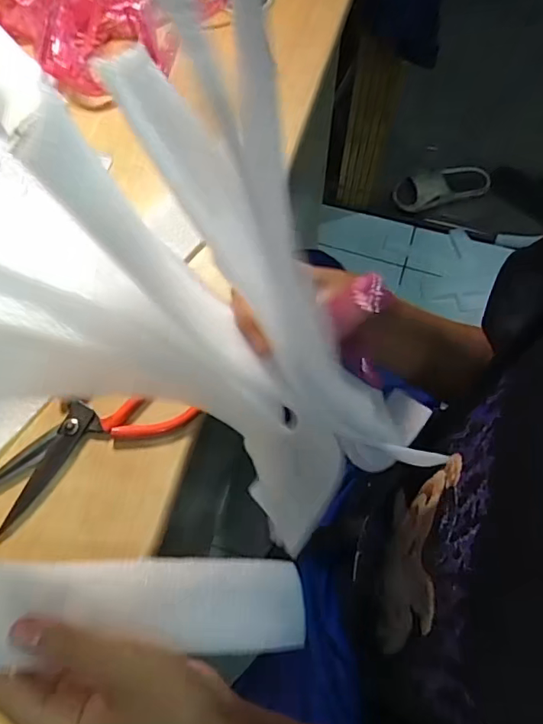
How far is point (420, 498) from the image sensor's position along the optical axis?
15.09 inches

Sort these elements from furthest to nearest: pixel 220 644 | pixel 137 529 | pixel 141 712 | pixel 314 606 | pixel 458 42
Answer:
pixel 458 42
pixel 314 606
pixel 137 529
pixel 220 644
pixel 141 712

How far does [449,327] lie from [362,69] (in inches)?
36.68

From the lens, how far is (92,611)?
29.4cm

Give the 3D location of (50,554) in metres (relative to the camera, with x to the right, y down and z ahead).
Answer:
(-0.165, 0.144, 0.387)

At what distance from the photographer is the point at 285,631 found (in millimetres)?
378

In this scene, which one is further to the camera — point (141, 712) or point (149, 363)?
point (141, 712)

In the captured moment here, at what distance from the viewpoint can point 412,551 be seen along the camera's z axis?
1.177 feet

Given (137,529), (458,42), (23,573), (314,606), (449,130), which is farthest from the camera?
(449,130)

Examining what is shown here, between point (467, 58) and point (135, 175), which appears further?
point (467, 58)

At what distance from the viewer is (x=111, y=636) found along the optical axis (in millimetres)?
275

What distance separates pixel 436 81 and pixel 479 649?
50.46 inches

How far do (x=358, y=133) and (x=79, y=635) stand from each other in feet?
4.195

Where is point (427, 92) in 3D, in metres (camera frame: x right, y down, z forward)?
(0.369, -0.639, 1.230)

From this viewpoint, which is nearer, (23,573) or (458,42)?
(23,573)

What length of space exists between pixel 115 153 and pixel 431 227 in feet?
3.438

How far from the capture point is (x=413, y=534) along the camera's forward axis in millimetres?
367

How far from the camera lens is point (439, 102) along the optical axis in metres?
1.263

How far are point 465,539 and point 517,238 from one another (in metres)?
1.320

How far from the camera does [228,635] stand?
0.344m

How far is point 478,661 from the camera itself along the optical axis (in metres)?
0.231

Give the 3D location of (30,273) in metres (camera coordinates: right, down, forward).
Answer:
(-0.095, -0.035, 0.206)

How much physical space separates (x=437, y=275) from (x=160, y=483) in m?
1.127
